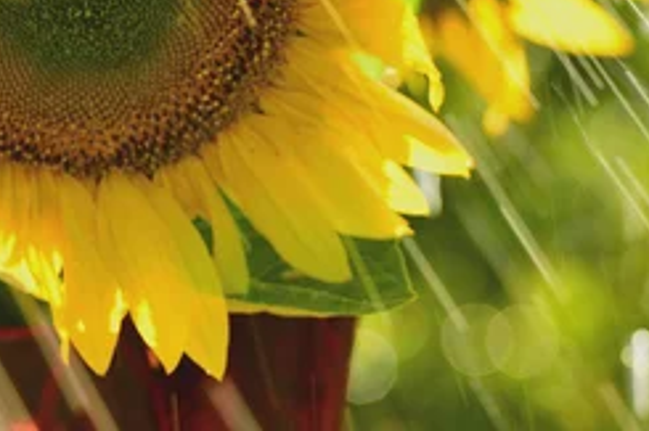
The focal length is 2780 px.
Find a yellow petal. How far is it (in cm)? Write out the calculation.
Location: (162, 273)
Endpoints: (115, 175), (218, 376)
Apparent span = sqrt((218 - 115)^2 + (376 - 175)^2) = 226 px
Physical span ≈ 5.5 cm
Depth = focal length * physical span / apparent span = 2780 * 5.5 / 226 = 67.7 cm
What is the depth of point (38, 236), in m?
0.677
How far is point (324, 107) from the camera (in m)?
0.672
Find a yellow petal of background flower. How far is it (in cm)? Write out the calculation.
Location: (486, 59)
Endpoints: (456, 9), (517, 120)
Apparent span = sqrt((517 - 456)^2 + (120 - 9)^2) = 127 px
Physical span ≈ 3.3 cm
Depth = focal length * physical span / apparent span = 2780 * 3.3 / 127 = 72.2 cm
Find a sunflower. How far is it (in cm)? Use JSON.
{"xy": [99, 1], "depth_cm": 67.5}
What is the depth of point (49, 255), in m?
0.674
